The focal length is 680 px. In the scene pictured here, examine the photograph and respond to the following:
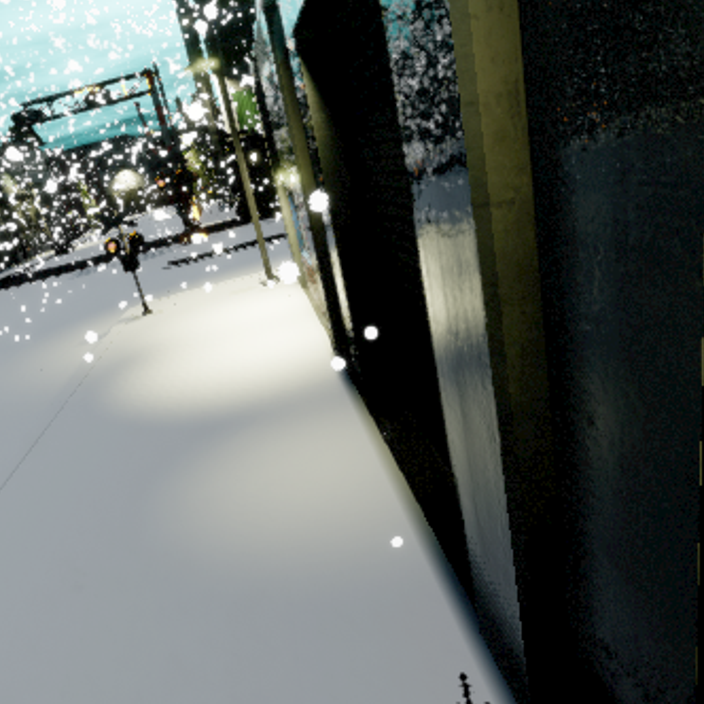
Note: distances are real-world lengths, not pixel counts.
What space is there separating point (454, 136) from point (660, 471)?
1422mm

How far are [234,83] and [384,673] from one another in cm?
5102

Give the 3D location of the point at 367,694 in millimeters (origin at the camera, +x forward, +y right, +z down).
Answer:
(3877, 105, 2097)

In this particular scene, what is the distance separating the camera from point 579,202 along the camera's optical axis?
232 cm

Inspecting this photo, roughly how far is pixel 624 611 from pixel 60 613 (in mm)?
4749

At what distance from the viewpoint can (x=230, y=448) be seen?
836 cm

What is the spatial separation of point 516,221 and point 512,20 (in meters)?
0.63

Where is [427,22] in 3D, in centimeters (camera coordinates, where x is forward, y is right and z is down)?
(280, 26, -118)

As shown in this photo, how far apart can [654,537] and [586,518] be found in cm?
53

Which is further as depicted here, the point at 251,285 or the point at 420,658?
the point at 251,285

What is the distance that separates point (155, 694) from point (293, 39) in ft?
25.3

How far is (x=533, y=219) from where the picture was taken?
2.69 m

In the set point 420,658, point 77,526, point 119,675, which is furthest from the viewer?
point 77,526

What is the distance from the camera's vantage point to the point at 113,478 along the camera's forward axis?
323 inches

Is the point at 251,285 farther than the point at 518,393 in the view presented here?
Yes

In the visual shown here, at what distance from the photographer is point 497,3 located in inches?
98.6

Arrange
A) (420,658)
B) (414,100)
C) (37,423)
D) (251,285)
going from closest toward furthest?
(414,100)
(420,658)
(37,423)
(251,285)

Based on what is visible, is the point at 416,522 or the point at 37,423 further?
the point at 37,423

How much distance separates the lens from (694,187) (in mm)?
1740

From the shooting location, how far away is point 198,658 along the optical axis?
450 centimetres

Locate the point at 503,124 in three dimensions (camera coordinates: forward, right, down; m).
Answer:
(2.59, 0.51, -0.76)

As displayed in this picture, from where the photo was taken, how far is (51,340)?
21061 mm

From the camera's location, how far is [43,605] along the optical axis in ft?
18.3
